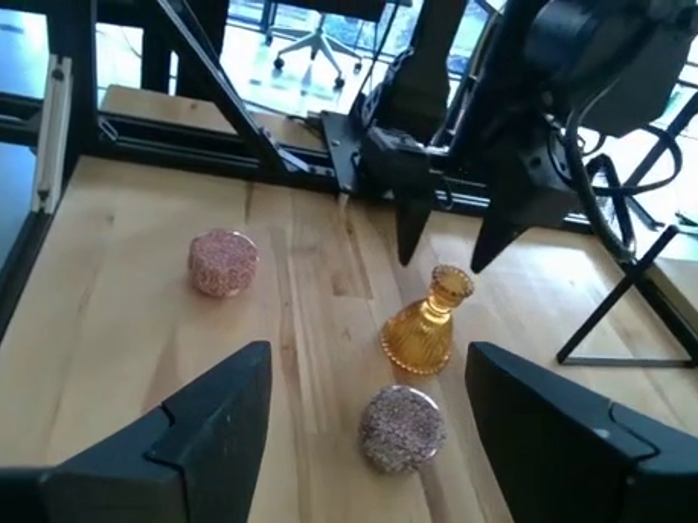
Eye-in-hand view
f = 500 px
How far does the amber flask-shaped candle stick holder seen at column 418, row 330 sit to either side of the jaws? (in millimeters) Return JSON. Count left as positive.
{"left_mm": -68}
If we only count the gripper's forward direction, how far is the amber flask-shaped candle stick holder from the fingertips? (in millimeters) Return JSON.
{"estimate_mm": 310}
